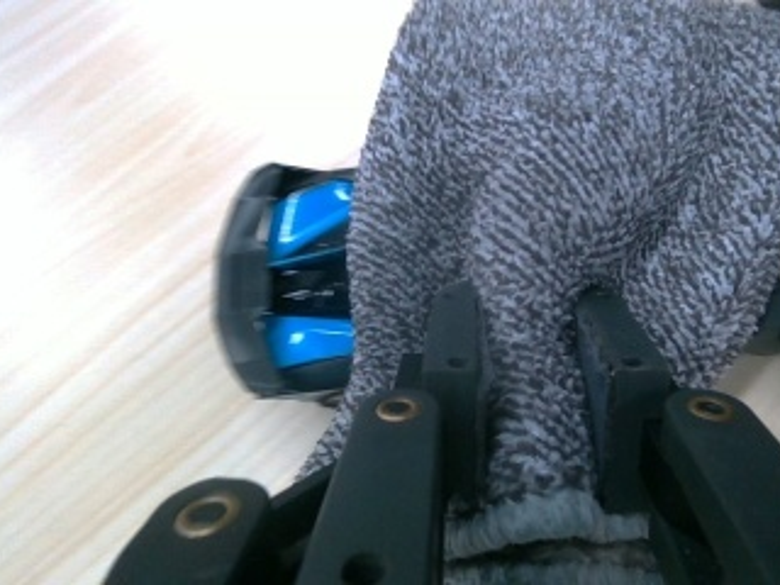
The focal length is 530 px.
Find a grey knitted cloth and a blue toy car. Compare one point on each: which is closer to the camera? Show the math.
Grey knitted cloth: pixel (586, 152), depth ≈ 9.7 cm
Blue toy car: pixel (281, 286), depth ≈ 14.1 cm
Comparison: 9.7 < 14.1
Closer: grey knitted cloth
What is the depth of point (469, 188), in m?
0.108
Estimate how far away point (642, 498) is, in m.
0.079
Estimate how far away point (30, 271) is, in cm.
19.1
